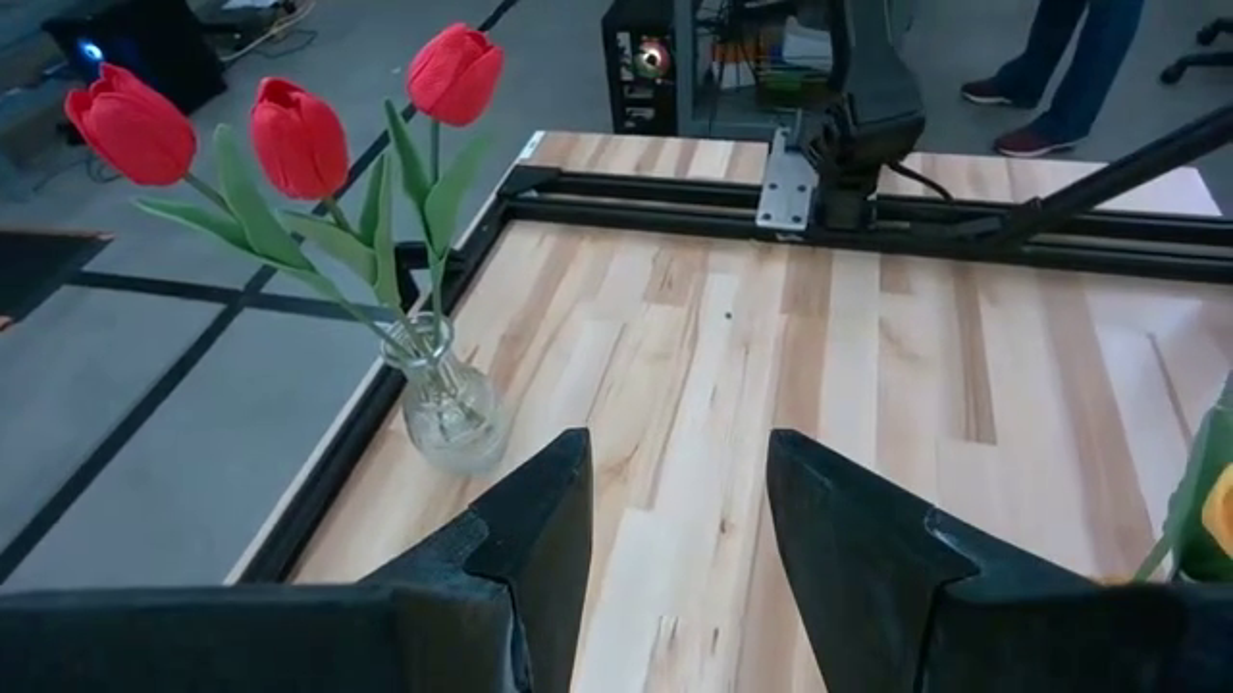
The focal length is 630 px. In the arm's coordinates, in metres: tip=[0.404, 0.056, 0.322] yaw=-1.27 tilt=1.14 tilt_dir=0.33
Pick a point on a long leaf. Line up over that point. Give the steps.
Long leaf: at (447, 193)
Where the gripper would land: below the image
Error right in the image ≈ -0.109 m
Error up in the image ≈ 0.228 m
Image right, in the arm's axes = (cos(yaw), sin(yaw)) = (cos(-1.27), sin(-1.27)) = (0.296, -0.955)
Image up, in the arm's axes = (-sin(yaw), cos(yaw)) = (0.955, 0.296)
Move = error right × image right + error up × image up = -0.109 × (0.296, -0.955) + 0.228 × (0.955, 0.296) = (0.185, 0.172) m
Target = tip + move = (0.404, 0.056) + (0.185, 0.172) = (0.589, 0.228) m
Length of the move = √(0.185² + 0.172²) = 0.253 m
Already lined up (within 0.02 m)? 0.253 ≥ 0.02, so no
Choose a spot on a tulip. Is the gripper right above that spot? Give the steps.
Tulip: at (135, 128)
Where the gripper would land: below the image
Error right in the image ≈ -0.212 m
Error up in the image ≈ 0.181 m
Image right, in the arm's axes = (cos(yaw), sin(yaw)) = (cos(-1.27), sin(-1.27)) = (0.296, -0.955)
Image up, in the arm's axes = (-sin(yaw), cos(yaw)) = (0.955, 0.296)
Move = error right × image right + error up × image up = -0.212 × (0.296, -0.955) + 0.181 × (0.955, 0.296) = (0.110, 0.256) m
Target = tip + move = (0.404, 0.056) + (0.110, 0.256) = (0.514, 0.312) m
Length of the move = √(0.110² + 0.256²) = 0.279 m
Lined up (within 0.02 m)? 0.279 ≥ 0.02, so no
